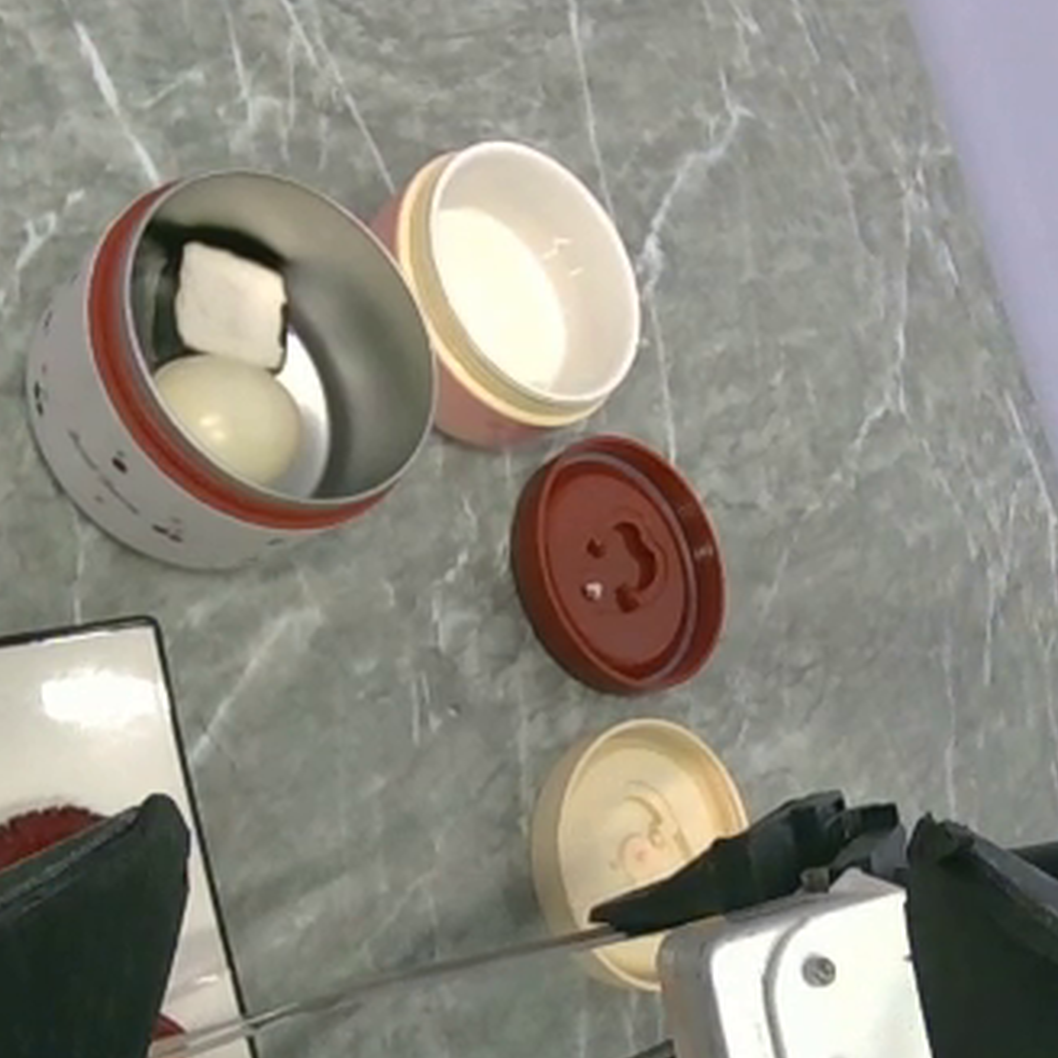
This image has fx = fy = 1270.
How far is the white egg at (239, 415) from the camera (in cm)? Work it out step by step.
Physical size ≈ 4.6 cm
Edge pixels: (183, 359), (288, 464)
Apparent size = √((288 − 183)² + (464 − 359)²) = 148 px
Depth = focal length × physical size ÷ apparent size = 1270 × 4.6 ÷ 148 = 39.5 cm
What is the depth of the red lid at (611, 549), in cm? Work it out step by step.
Physical size ≈ 11.5 cm
Edge pixels: (577, 446), (657, 688)
Apparent size = √((657 − 577)² + (688 − 446)²) = 255 px
Depth = focal length × physical size ÷ apparent size = 1270 × 11.5 ÷ 255 = 57.3 cm
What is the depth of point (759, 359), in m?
0.689
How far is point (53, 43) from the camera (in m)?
0.442
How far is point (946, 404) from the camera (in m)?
0.819
